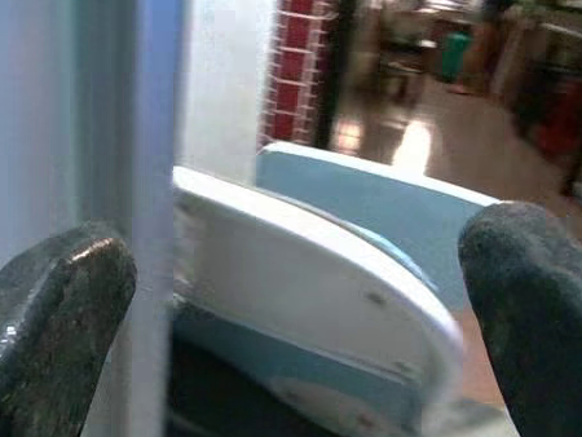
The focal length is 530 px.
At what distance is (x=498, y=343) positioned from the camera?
0.291ft

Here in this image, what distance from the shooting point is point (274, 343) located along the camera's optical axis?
0.459 metres

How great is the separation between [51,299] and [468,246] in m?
0.073

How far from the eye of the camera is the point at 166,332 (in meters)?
0.259

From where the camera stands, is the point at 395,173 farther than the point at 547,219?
Yes

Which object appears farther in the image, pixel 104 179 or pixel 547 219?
pixel 104 179

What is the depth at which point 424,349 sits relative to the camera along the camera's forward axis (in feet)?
1.206

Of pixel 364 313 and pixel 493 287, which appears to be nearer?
pixel 493 287

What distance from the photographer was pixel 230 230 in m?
0.349

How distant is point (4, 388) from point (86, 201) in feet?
0.581

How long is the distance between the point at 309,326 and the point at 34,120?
264 mm

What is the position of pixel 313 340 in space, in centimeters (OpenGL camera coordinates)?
(1.7, -9.7, -41.7)

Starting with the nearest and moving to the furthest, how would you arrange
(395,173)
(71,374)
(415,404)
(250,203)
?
(71,374), (250,203), (415,404), (395,173)

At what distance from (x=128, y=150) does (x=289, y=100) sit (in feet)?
2.226

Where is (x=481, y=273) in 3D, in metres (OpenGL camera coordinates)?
(0.034, -0.010, -0.094)

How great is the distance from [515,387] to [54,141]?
190 millimetres

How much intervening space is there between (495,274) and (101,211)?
0.178 meters

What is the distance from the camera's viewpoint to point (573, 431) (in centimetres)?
7.1

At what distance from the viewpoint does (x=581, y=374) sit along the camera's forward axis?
69mm

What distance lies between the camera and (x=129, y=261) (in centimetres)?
9.6

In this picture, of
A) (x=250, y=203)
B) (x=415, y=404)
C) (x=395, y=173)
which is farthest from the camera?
(x=395, y=173)

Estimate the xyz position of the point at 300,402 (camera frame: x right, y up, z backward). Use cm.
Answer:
(0.9, -19.2, -54.3)

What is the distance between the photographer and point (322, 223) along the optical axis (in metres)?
0.324
